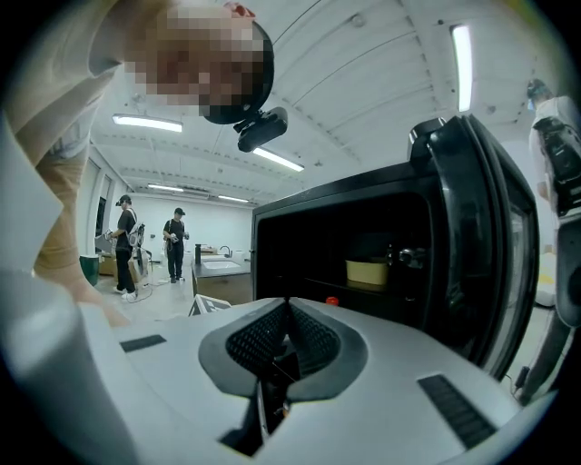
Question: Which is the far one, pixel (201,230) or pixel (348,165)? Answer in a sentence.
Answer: Pixel (201,230) is the farther one.

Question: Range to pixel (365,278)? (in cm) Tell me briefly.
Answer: Roughly 26 centimetres from the viewpoint.

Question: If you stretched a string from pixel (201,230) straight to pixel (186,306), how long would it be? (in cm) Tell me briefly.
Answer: 357 centimetres or so.

